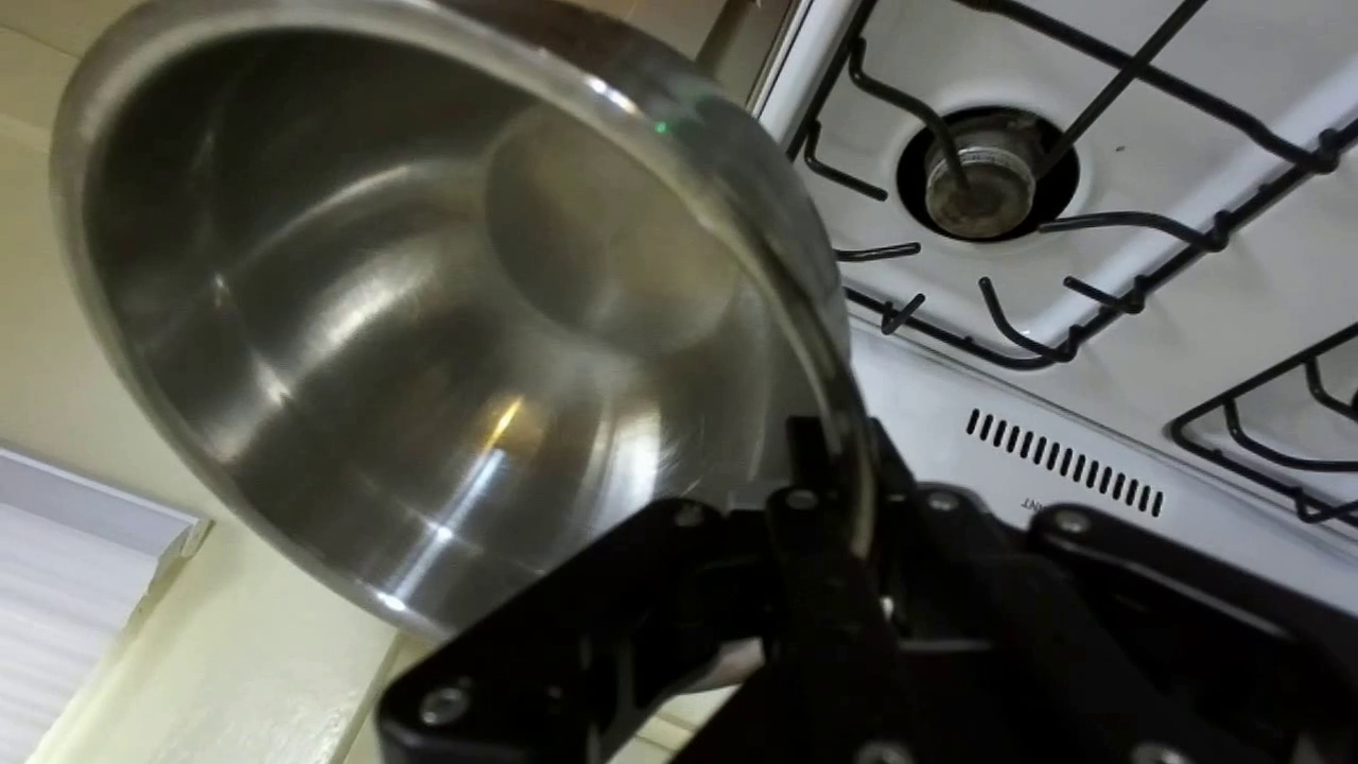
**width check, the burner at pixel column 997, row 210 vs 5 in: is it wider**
No

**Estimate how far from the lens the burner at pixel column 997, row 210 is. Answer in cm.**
44.9 cm

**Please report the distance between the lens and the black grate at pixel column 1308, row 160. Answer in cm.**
34.4 cm

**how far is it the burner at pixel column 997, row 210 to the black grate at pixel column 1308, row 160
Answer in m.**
0.142 m

